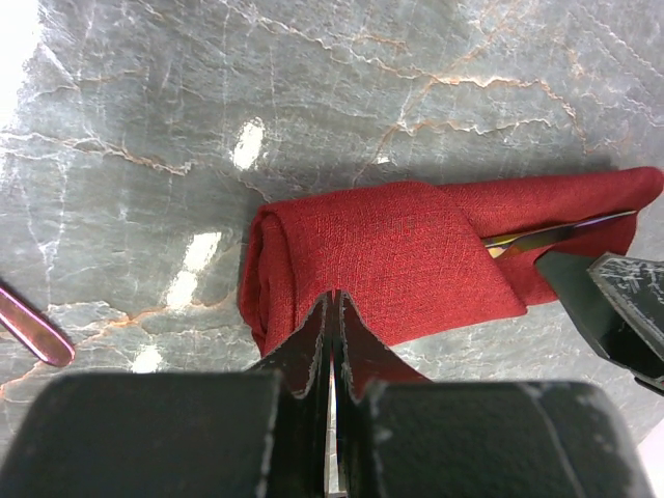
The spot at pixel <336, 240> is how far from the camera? The depth is 15.4 cm.
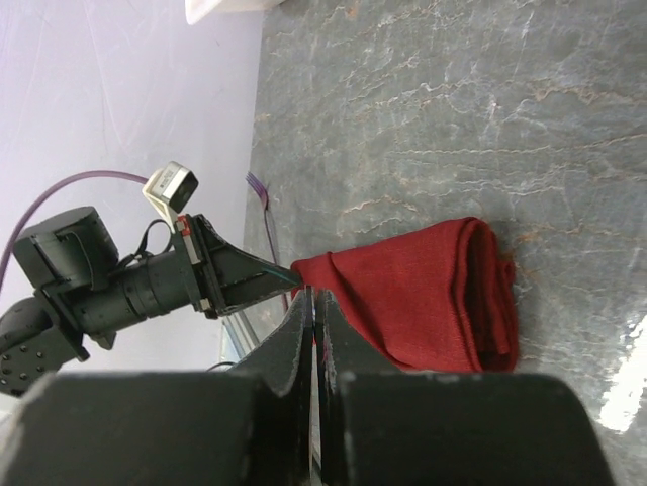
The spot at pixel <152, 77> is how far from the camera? The depth is 59.1 cm.
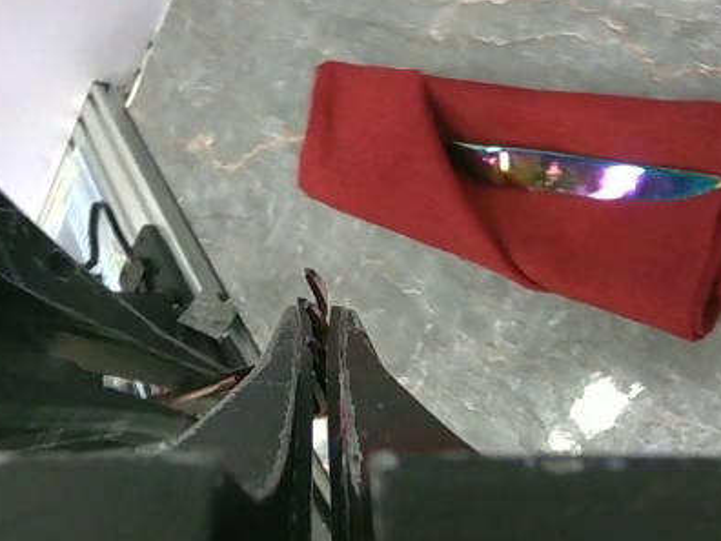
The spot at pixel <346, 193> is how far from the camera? The depth is 40.6 cm.
